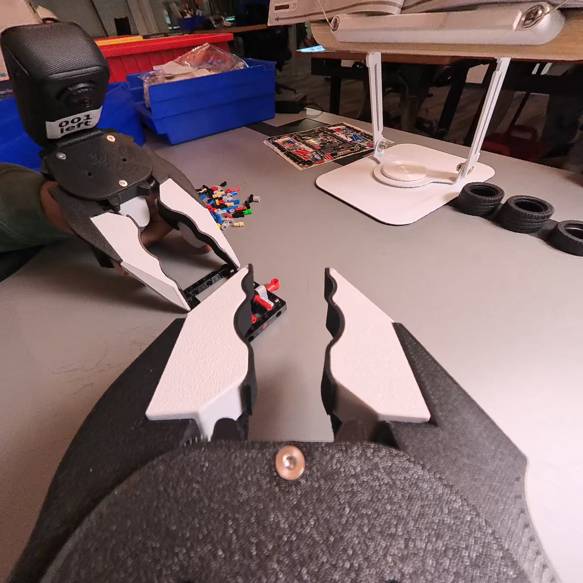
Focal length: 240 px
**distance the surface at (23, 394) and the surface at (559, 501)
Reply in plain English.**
The direct distance between the surface at (23, 394) and the surface at (559, 501) works out to 34.7 centimeters.

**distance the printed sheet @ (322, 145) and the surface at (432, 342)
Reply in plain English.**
The direct distance between the printed sheet @ (322, 145) and the surface at (432, 342) works out to 43.4 centimeters.

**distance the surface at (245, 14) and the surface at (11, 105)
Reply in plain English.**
The direct distance between the surface at (245, 14) and the surface at (11, 105) works out to 344.1 centimeters.

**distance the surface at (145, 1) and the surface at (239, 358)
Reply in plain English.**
The direct distance between the surface at (145, 1) and the surface at (239, 358) works out to 825.0 centimeters.

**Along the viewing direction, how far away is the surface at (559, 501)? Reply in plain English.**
By my estimate, the surface at (559, 501) is 12.7 centimeters from the camera.

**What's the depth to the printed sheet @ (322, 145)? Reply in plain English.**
The z-distance from the camera to the printed sheet @ (322, 145) is 47.5 centimeters.

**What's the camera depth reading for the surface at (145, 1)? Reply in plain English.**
The z-distance from the camera to the surface at (145, 1) is 498.5 centimeters.

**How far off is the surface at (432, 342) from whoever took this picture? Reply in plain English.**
Seen from the camera, the surface at (432, 342) lies at a depth of 19.1 centimeters.

